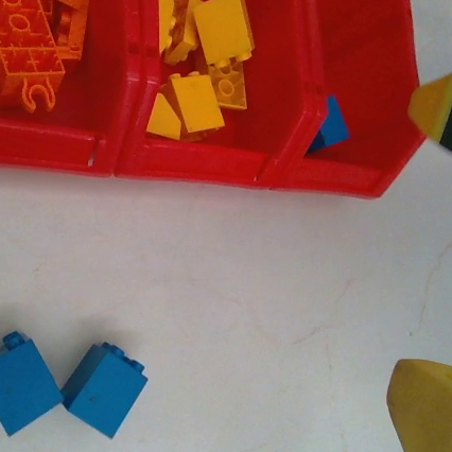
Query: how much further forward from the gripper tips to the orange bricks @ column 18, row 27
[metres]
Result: 0.176 metres along the approach axis.
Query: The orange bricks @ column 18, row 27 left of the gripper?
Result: yes
